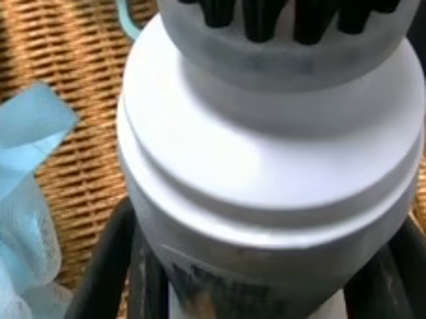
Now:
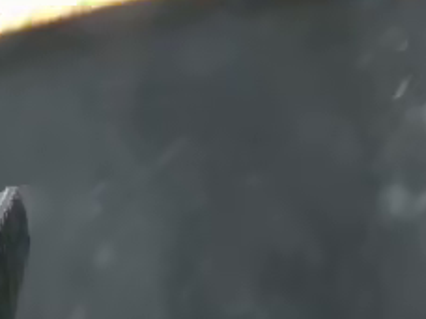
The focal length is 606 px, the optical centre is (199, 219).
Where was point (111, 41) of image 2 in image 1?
out of view
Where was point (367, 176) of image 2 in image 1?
out of view
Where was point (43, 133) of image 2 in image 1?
out of view
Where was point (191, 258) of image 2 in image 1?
out of view
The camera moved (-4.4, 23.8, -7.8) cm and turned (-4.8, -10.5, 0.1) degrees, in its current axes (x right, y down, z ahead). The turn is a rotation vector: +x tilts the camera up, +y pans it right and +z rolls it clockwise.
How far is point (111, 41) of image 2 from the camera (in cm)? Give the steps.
Match in image 1: out of view, so can't triangulate
Estimated depth ≈ 33.8 cm
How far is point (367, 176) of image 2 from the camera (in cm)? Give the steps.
Match in image 1: out of view, so can't triangulate
Estimated depth ≈ 32.0 cm
